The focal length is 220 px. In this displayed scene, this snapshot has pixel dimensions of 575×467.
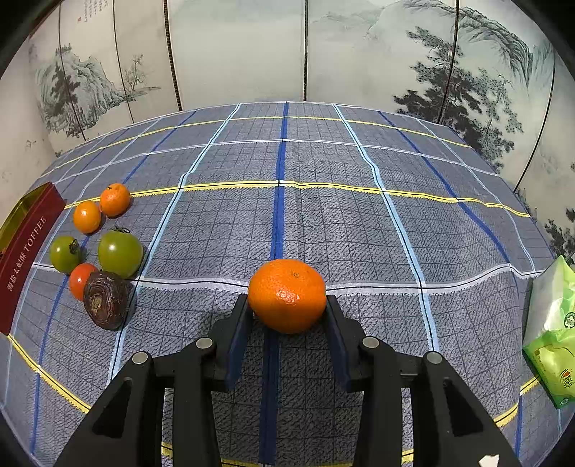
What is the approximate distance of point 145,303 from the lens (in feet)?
0.413

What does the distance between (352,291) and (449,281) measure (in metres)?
0.083

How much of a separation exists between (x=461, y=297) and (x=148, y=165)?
37.7 cm

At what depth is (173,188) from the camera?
0.208m

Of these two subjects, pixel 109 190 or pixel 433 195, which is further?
pixel 433 195

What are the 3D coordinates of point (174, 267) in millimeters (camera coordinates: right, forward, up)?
(-81, 145, -17)

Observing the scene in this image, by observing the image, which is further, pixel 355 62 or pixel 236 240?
pixel 355 62

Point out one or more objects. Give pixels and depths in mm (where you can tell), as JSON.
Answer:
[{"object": "dark brown fruit", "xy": [106, 300], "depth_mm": 100}, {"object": "small red tomato", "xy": [80, 280]}, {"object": "large orange", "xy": [287, 295], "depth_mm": 99}, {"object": "checked tablecloth", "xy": [359, 223], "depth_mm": 170}]

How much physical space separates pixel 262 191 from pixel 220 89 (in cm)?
72.9

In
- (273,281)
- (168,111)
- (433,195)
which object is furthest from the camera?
(168,111)

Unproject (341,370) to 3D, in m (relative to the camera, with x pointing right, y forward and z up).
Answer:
(0.020, 0.068, -0.045)

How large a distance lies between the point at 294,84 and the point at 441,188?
670mm

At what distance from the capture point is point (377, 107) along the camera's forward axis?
61.4 cm

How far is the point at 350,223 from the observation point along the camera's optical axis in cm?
17.0

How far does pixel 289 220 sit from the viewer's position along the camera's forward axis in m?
0.173

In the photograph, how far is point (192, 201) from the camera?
0.629ft

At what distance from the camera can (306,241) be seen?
159mm

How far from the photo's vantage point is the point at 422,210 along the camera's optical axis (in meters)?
0.183
